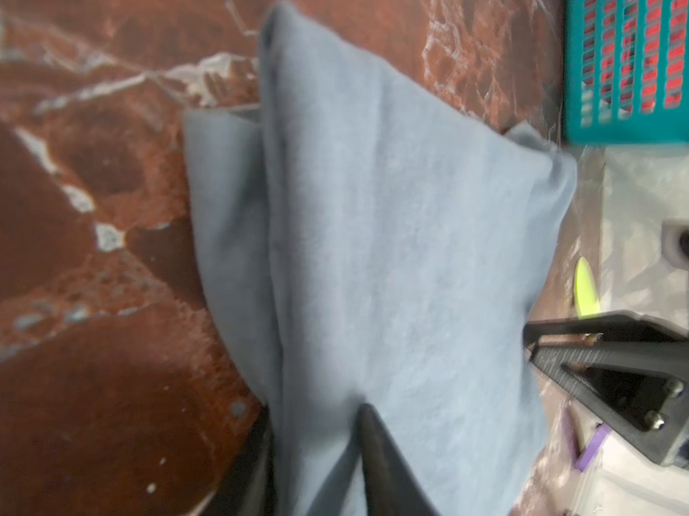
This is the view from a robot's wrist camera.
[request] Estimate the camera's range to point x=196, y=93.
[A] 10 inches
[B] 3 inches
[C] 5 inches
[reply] B
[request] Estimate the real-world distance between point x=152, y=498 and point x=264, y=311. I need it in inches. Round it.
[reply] 2 inches
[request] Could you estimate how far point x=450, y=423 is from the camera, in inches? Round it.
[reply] 5 inches
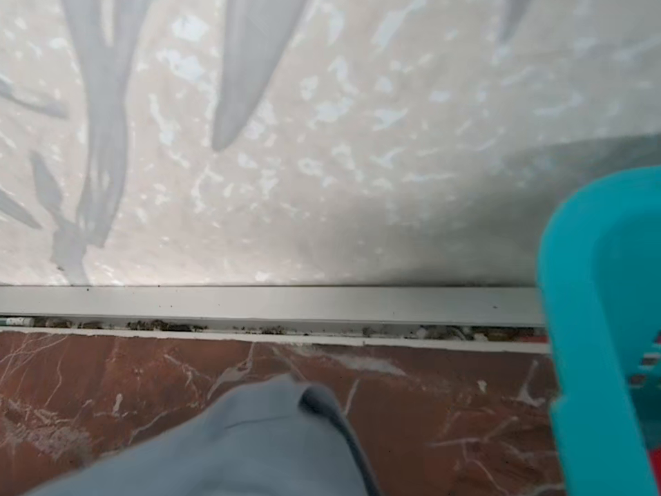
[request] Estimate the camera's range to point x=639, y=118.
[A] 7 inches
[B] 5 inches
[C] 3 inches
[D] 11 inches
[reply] A
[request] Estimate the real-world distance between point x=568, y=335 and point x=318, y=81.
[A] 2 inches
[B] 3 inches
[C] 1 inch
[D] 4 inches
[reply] D
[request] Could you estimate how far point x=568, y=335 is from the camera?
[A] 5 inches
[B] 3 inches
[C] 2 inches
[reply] A
